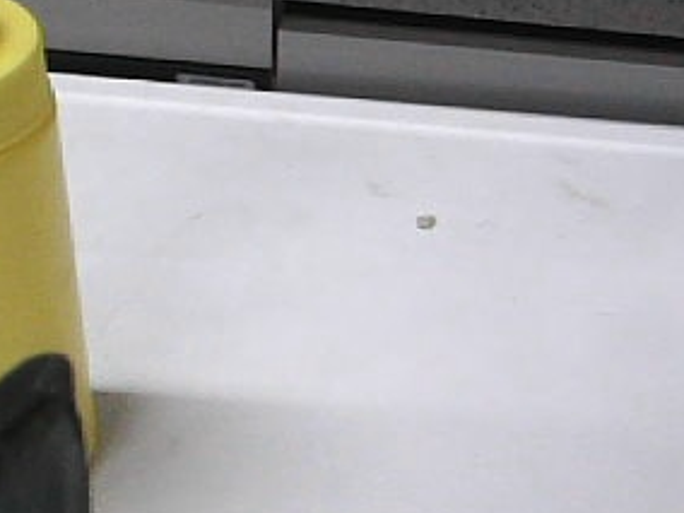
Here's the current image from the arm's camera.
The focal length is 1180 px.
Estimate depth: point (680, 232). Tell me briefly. Around 516 mm.
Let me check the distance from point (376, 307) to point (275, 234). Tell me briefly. 61 mm
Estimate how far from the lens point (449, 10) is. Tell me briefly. 542 mm from the camera.
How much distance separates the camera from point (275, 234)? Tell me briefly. 511 mm or so.
